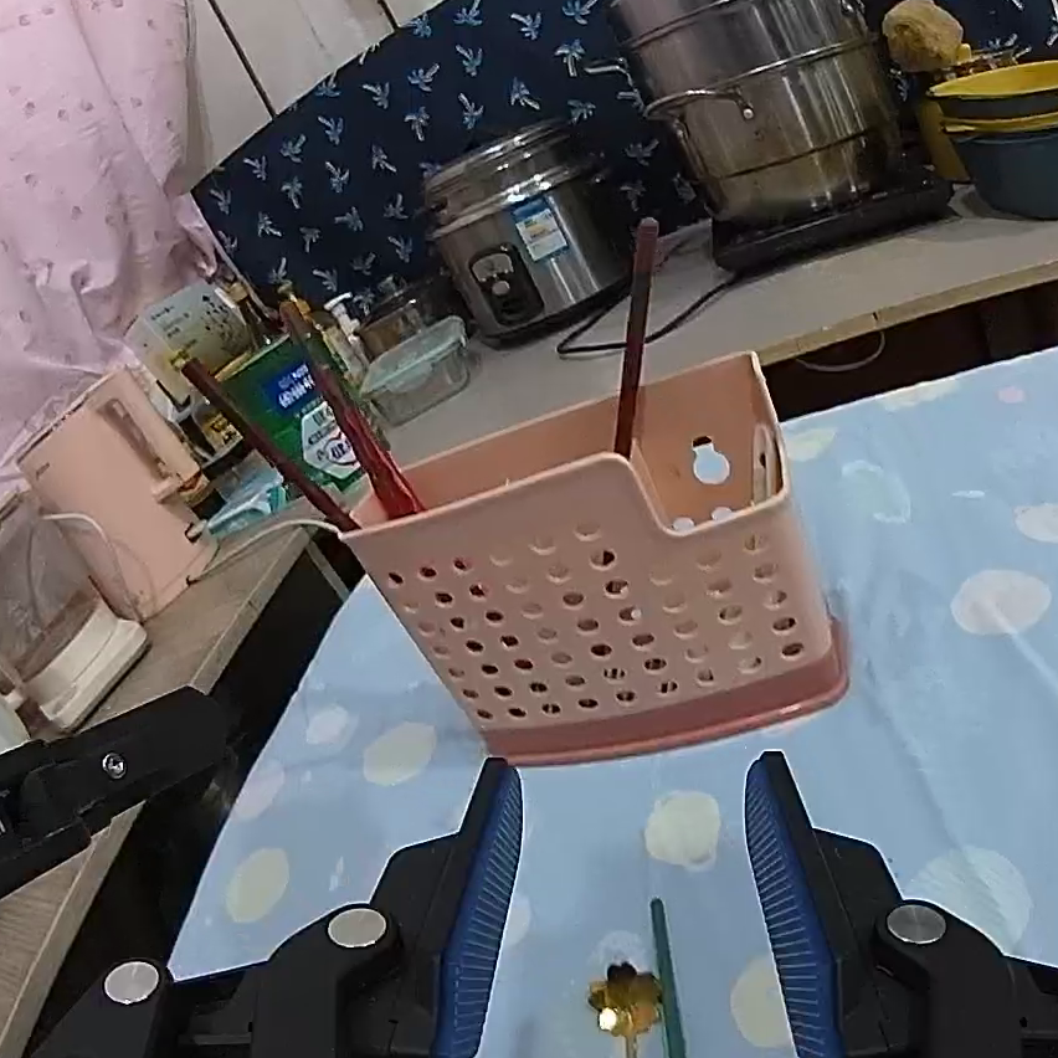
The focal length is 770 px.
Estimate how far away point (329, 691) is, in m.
0.509
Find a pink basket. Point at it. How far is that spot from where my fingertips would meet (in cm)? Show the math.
Where the fingertips would meet: at (638, 803), depth ≈ 12.9 cm
Pink basket: at (596, 604), depth ≈ 31.1 cm
Forward = object depth − fingertip depth = 31.1 − 12.9 = 18.2 cm
Right of the fingertips ≈ -1.5 cm
Down from the fingertips ≈ -3.1 cm
Straight-line distance = √(forward² + right² + down²) = √(18.2² + (-1.5)² + (-3.1)²) = 18.5 cm
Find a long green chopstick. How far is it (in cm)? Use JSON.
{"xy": [672, 1007], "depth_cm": 24.8}
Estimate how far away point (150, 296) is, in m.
1.050
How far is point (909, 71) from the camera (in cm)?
75.2
